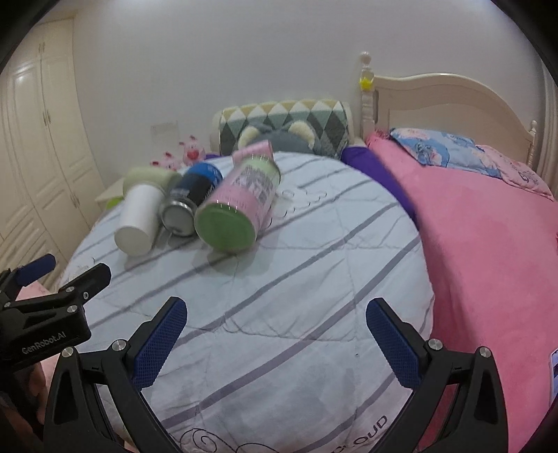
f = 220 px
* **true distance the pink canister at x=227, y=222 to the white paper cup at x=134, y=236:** 12 centimeters.
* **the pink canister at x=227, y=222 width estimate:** 6 centimeters.
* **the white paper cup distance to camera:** 22 centimeters.
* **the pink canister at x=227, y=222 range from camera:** 20 centimeters.
